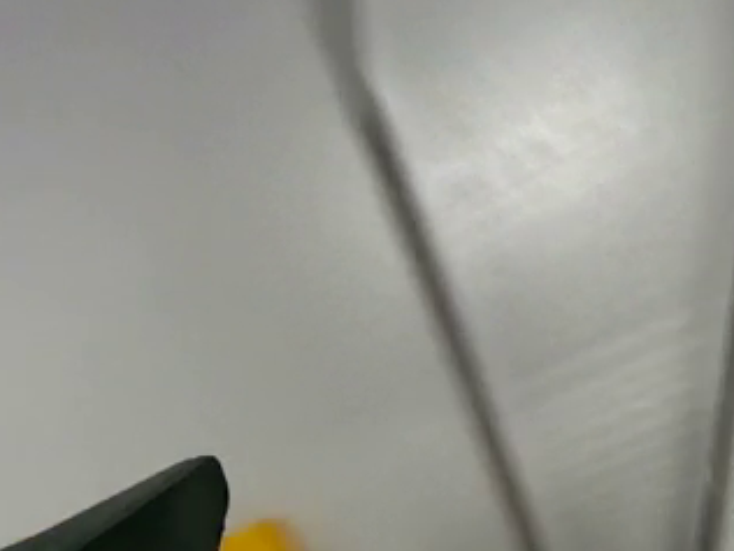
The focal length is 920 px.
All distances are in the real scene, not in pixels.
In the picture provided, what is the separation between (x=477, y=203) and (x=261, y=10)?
87mm

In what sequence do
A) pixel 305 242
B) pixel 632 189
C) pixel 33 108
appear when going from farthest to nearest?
pixel 33 108 → pixel 305 242 → pixel 632 189

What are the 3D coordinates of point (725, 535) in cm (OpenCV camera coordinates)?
(10.2, 7.4, 24.7)

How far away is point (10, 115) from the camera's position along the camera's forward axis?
0.31 meters

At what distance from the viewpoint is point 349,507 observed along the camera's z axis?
0.27 m

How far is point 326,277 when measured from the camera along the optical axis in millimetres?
279

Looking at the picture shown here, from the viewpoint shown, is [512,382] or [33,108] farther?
[33,108]

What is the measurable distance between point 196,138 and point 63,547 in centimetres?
19.8

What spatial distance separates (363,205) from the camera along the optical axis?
0.912 feet

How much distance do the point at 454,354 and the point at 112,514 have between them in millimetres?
160

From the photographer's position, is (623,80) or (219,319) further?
(219,319)

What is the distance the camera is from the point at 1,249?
0.997 feet

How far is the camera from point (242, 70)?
0.950ft

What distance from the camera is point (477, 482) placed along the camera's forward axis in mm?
264

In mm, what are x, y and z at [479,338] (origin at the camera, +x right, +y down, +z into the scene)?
(33, 18, 267)

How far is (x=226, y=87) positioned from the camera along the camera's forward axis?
29.0cm

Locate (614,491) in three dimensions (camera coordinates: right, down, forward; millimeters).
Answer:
(71, 62, 255)

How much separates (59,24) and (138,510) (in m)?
0.22

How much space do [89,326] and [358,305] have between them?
84 mm

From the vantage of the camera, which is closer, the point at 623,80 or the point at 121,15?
the point at 623,80

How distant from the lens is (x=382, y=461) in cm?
27.1

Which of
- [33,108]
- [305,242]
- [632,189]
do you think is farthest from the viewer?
[33,108]

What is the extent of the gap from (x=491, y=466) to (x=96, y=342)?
0.414 feet
